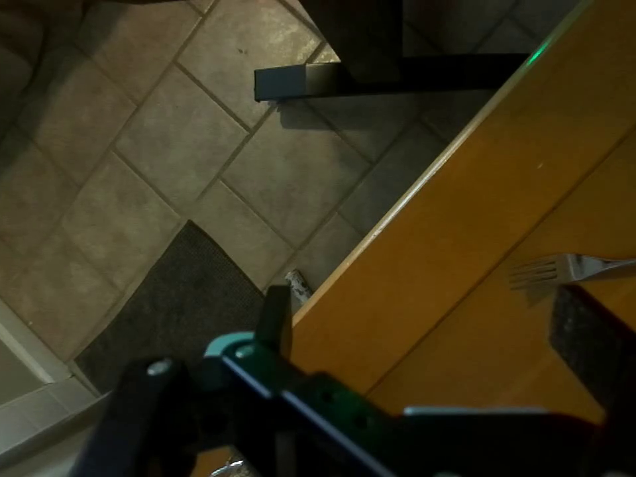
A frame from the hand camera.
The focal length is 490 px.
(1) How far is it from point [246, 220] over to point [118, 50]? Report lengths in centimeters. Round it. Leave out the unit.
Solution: 61
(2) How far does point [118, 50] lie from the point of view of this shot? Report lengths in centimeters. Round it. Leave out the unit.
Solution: 139
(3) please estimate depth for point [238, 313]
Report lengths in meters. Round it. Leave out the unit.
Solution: 1.35
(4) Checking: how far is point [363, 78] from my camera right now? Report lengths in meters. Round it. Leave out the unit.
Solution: 1.02
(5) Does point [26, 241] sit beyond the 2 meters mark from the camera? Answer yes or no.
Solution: No.
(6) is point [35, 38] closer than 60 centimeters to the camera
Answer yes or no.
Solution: No.
